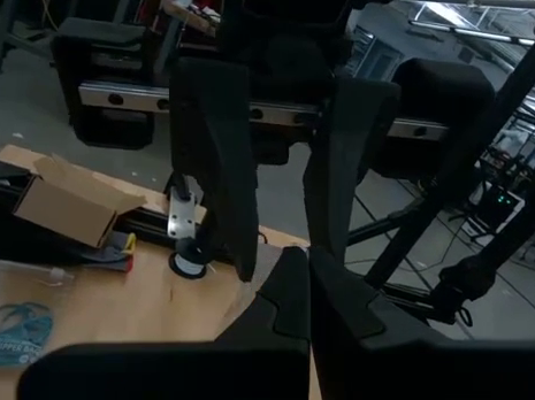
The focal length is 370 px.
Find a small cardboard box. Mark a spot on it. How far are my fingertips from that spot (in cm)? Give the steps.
Where the fingertips would meet: at (307, 261), depth ~ 11.0 cm
Small cardboard box: at (69, 204), depth ~ 45.4 cm
Forward = object depth - fingertip depth = 45.4 - 11.0 = 34.4 cm
Right of the fingertips ~ -25.9 cm
Down from the fingertips ~ -1.0 cm
Distance = sqrt(forward**2 + right**2 + down**2) = sqrt(34.4**2 + (-25.9)**2 + (-1.0)**2) = 43.1 cm
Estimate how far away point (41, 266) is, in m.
0.484
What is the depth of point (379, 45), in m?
5.064
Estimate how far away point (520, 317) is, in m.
3.413
